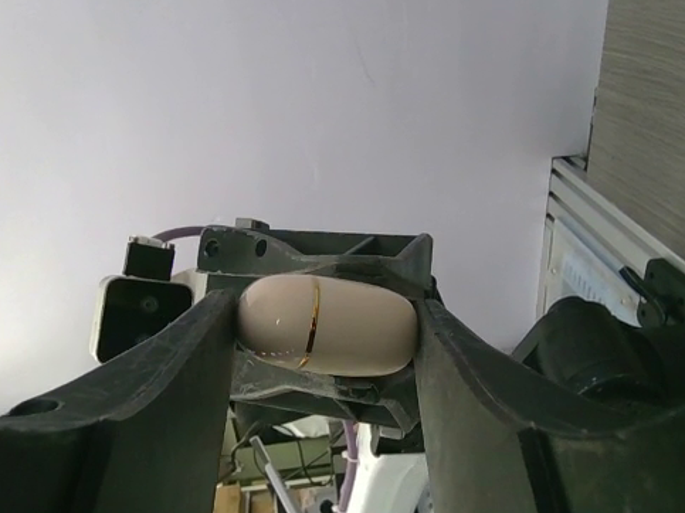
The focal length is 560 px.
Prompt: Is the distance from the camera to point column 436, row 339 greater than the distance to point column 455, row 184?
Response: no

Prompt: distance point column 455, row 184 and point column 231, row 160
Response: 26.4 cm

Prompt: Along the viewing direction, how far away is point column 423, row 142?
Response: 63.4 cm

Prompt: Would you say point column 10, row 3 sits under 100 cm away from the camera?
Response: yes

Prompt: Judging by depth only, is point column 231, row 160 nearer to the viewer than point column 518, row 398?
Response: no

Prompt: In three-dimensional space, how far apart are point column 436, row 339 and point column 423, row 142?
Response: 54.8 cm

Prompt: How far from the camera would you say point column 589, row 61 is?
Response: 60.3 cm

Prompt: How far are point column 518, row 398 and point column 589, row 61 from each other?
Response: 62.2 cm

